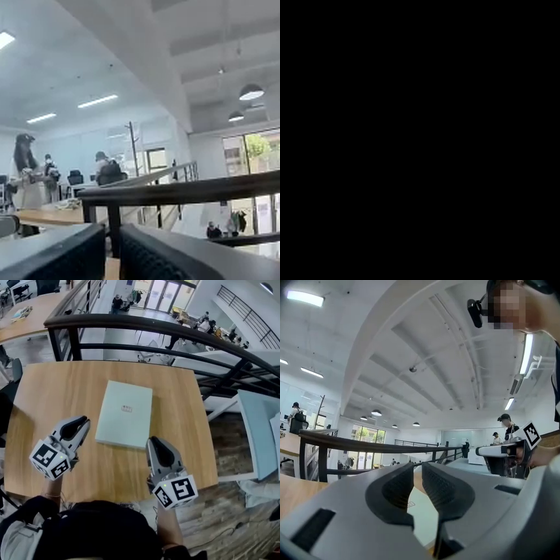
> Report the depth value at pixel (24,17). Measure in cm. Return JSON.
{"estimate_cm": 265}
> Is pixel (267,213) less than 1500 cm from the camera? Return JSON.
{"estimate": true}
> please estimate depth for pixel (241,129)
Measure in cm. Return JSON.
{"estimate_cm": 700}
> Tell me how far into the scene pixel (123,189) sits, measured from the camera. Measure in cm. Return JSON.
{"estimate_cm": 84}
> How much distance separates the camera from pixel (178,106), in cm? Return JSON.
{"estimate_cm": 499}
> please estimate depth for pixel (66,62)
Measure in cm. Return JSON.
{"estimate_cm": 441}
